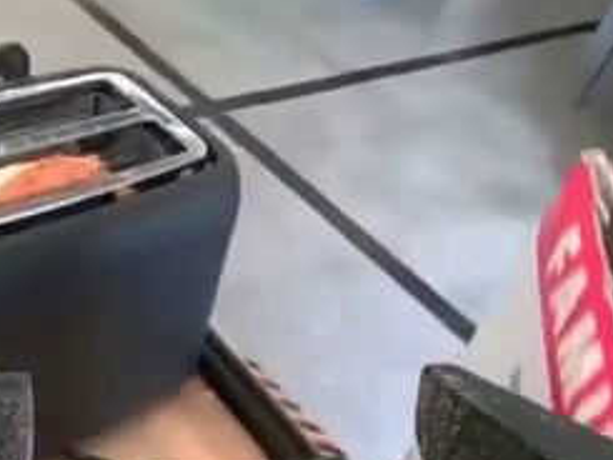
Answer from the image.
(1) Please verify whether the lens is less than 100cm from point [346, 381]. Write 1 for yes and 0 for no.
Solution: 0
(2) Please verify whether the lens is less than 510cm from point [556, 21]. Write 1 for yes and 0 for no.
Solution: 1
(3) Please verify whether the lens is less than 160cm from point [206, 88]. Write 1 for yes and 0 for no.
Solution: 0
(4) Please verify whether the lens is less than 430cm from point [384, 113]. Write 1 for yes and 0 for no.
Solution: 1
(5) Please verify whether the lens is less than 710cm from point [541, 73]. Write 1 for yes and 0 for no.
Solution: 1
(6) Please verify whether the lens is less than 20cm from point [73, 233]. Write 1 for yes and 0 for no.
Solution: 0
